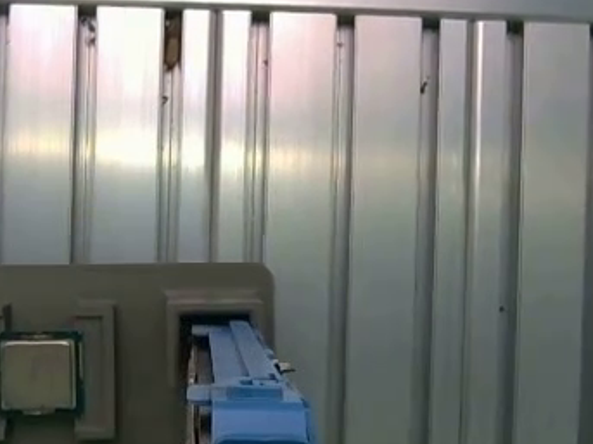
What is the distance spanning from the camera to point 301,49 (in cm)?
32.4

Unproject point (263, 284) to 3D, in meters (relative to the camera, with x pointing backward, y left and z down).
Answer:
(-0.311, 0.015, 0.028)

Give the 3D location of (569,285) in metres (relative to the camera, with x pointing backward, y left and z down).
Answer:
(-0.341, -0.127, 0.030)

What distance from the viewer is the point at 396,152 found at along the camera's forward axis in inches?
13.02

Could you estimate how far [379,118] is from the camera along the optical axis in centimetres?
33.0

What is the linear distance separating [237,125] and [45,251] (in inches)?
4.17

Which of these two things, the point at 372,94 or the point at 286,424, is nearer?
the point at 286,424

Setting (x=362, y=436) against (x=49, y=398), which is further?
(x=362, y=436)

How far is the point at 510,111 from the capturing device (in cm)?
34.2

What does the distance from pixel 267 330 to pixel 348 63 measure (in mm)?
131

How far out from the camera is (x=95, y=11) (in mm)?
313

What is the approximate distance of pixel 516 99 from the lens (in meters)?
0.342

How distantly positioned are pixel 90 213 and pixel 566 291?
226mm

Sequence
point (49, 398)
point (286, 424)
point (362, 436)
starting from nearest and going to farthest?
point (286, 424)
point (49, 398)
point (362, 436)

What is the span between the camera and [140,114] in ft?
1.024

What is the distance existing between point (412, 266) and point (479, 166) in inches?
2.25

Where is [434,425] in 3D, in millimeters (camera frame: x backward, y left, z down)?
(-329, -64, 96)

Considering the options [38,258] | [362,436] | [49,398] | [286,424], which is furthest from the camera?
[362,436]

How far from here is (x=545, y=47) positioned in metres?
0.343

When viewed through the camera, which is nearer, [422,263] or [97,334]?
[97,334]

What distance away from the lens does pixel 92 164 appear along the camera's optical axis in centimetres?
30.9

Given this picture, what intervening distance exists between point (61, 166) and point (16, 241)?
40 mm

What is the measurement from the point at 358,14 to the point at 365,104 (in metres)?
0.042
